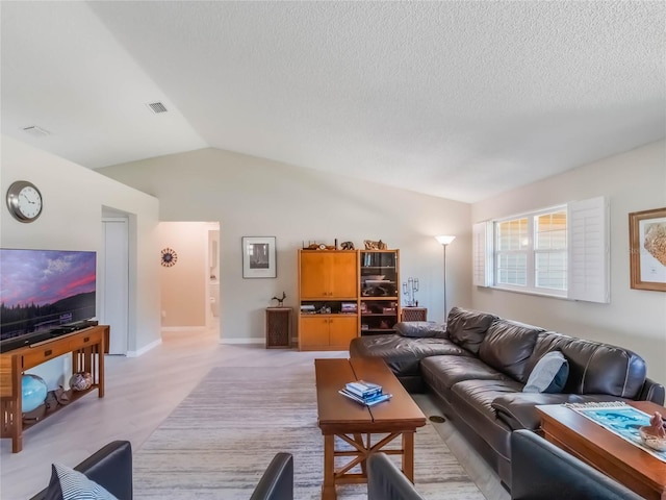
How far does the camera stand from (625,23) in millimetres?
1628

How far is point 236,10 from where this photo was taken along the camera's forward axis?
2160 mm

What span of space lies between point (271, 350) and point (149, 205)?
2.95 meters

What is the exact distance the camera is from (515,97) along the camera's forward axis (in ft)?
7.88

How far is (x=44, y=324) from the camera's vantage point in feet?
9.22

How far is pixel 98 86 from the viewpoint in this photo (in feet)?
10.8

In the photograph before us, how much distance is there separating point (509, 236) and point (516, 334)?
7.69 ft

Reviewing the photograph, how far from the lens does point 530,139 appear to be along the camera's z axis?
2.98 meters

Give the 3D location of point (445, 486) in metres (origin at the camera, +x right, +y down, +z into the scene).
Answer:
(0.67, 1.41, 1.98)

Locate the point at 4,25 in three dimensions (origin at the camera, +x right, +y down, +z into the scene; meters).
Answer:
(-2.35, -1.61, 2.38)

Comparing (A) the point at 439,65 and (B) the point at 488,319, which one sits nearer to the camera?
(A) the point at 439,65

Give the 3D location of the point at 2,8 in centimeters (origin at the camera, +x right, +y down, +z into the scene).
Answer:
(-225, -164, 227)

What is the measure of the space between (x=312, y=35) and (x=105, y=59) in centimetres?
201

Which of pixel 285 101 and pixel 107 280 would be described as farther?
pixel 107 280

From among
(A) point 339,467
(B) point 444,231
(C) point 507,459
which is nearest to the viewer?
(C) point 507,459

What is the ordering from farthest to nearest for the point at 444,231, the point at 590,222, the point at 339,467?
the point at 444,231 > the point at 590,222 > the point at 339,467

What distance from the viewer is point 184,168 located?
18.2 ft

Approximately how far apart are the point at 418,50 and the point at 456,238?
4.09m

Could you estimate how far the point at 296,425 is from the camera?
270 cm

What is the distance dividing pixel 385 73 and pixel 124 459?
272 centimetres

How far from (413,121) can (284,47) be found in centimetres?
134

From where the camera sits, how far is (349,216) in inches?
221
